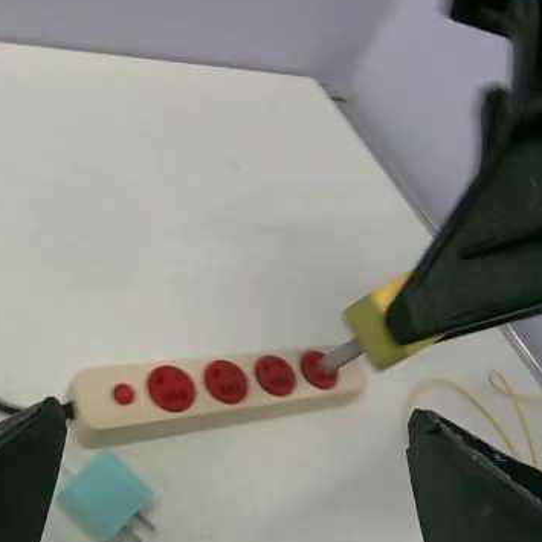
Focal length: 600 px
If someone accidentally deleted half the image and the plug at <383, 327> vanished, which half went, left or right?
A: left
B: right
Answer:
B
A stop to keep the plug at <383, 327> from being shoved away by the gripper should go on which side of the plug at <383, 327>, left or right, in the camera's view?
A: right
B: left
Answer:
A
